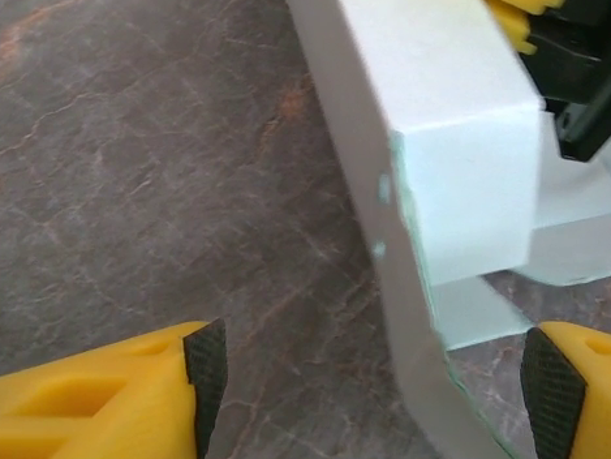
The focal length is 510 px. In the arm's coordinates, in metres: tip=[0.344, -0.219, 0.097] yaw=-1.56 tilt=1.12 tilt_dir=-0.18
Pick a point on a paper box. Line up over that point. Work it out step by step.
Paper box: at (460, 142)
Where the gripper would land: (283, 421)
Offset right in the picture ≈ 0.014 m
Offset up in the picture ≈ 0.042 m
Picture right, in the arm's axes = (cos(yaw), sin(yaw)) = (cos(-1.56), sin(-1.56)) = (0.011, -1.000)
Picture up, in the arm's axes = (-sin(yaw), cos(yaw)) = (1.000, 0.011)
Move = offset right * picture right + offset up * picture up = 0.014 * (0.011, -1.000) + 0.042 * (1.000, 0.011) = (0.042, -0.014) m
Target = tip + move = (0.344, -0.219) + (0.042, -0.014) = (0.386, -0.233) m
Length of the move = sqrt(0.042^2 + (-0.014)^2) = 0.044 m
Already lined up (within 0.02 m)? 0.044 >= 0.02, so no
